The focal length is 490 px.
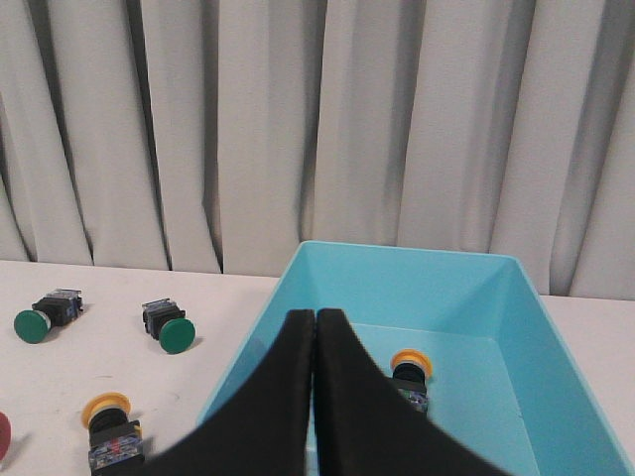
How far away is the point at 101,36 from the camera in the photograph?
0.593m

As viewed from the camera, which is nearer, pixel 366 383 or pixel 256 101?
pixel 366 383

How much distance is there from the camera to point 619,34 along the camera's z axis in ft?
1.804

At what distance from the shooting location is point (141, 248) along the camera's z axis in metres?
0.724

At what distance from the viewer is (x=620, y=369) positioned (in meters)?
0.521

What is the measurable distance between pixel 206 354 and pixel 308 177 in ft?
0.873

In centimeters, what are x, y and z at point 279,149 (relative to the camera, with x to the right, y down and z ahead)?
(-4.5, -9.9, 62.7)

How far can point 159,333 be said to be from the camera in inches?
21.48

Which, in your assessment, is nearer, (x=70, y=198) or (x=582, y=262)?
(x=582, y=262)

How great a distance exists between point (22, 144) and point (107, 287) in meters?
0.222

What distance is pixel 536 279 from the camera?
663mm

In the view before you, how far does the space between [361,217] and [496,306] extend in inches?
8.14

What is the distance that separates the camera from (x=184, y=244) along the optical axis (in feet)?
2.321

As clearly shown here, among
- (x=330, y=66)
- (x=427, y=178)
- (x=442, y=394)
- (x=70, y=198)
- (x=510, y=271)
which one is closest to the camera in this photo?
(x=442, y=394)

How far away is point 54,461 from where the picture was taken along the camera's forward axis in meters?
0.392

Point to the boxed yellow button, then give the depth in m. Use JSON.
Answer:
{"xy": [411, 376], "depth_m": 0.442}

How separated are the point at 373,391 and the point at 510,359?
0.469 metres

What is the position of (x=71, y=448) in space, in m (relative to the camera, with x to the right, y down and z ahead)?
(-0.199, 0.183, 0.405)
